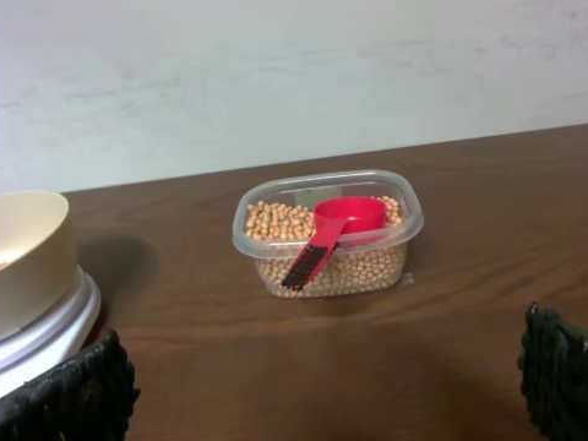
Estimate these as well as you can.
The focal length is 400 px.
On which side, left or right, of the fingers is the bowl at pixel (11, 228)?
My answer: left.

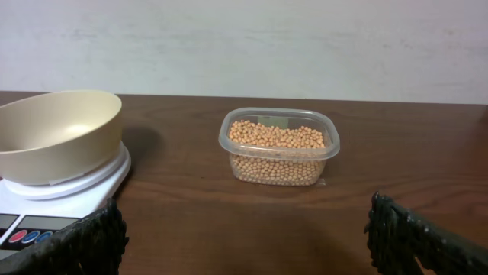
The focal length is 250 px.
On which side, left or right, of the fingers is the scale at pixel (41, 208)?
My answer: left.

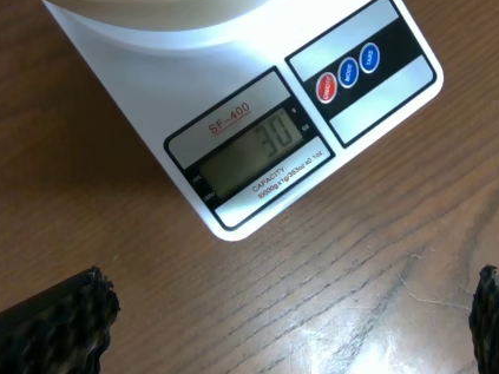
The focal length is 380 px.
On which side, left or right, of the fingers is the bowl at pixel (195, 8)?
My answer: left.

